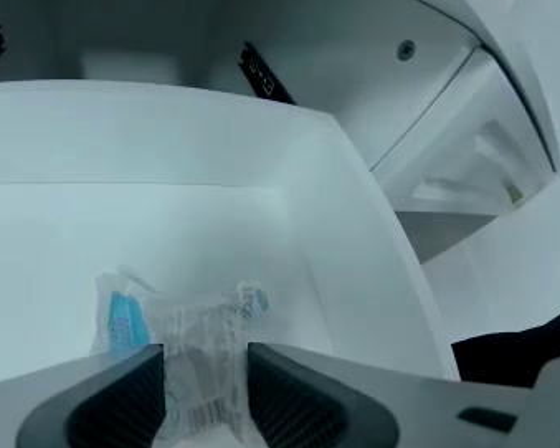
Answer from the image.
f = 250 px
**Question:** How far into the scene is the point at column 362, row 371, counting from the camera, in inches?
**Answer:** 3.2 in

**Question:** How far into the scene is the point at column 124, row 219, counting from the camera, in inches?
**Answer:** 6.3 in

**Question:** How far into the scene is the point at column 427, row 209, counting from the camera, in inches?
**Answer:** 12.3 in

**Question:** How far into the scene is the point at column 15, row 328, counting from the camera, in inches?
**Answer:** 3.8 in

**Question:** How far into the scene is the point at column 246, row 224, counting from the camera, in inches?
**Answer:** 7.9 in

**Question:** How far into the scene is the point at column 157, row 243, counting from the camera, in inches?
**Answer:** 6.4 in

